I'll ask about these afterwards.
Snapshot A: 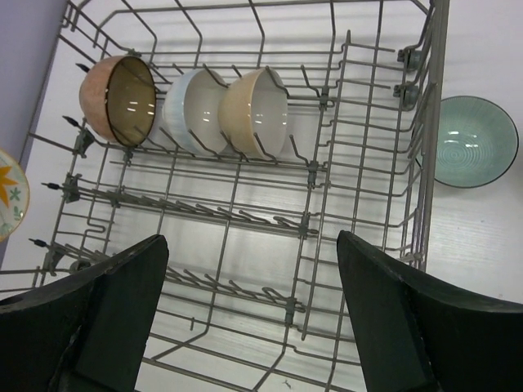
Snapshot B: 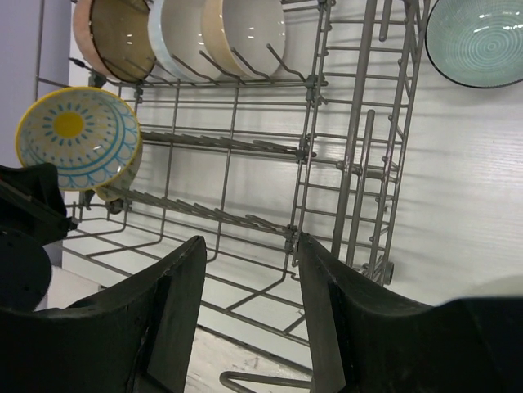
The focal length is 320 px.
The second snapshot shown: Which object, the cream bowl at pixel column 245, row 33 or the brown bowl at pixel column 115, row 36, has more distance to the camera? The brown bowl.
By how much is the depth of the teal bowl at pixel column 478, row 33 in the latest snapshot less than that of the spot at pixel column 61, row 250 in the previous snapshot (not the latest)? 166 mm.
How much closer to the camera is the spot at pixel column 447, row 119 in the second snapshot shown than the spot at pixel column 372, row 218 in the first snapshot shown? 84 mm.
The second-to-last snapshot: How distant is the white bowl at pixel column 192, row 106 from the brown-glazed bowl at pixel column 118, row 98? Around 138 mm.
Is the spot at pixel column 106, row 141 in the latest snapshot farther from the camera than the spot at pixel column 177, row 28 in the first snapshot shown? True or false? False.
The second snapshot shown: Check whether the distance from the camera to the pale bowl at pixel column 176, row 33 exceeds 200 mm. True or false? True.
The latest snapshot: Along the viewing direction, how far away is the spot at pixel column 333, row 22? Around 390 mm.
